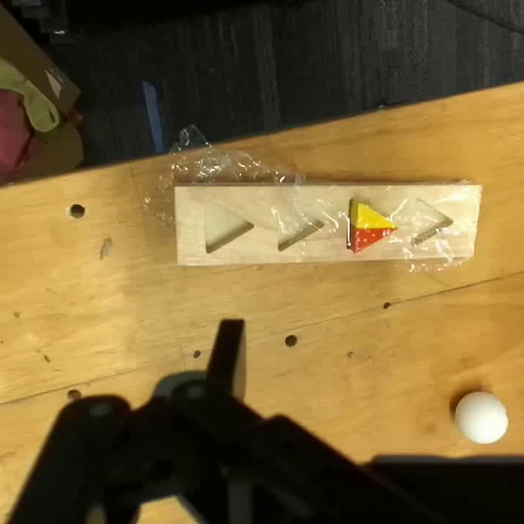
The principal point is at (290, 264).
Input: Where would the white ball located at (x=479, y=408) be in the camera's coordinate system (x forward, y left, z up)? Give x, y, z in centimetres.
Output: [42.0, -15.0, -11.3]
